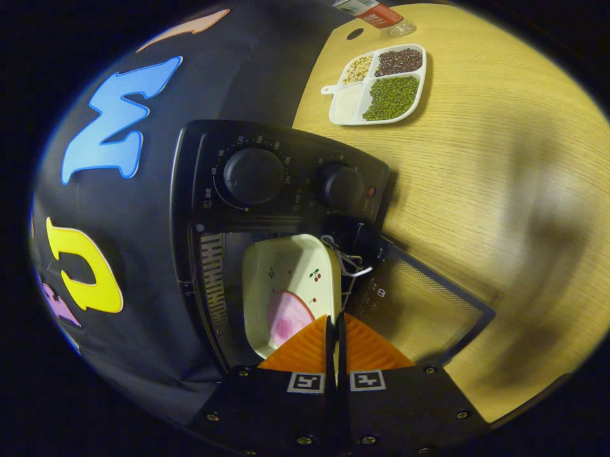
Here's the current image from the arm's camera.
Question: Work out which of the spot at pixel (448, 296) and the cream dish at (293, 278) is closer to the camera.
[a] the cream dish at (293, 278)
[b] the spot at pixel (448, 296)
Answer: [b] the spot at pixel (448, 296)

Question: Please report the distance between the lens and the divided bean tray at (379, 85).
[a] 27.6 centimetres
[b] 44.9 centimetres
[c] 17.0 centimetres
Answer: [c] 17.0 centimetres

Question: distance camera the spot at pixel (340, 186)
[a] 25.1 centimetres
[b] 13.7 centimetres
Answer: [b] 13.7 centimetres

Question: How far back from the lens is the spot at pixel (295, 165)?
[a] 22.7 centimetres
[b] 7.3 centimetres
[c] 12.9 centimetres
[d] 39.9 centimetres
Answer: [c] 12.9 centimetres

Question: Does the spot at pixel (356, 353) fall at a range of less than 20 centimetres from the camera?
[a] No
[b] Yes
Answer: [b] Yes

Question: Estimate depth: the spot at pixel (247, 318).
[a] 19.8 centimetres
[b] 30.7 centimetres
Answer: [a] 19.8 centimetres

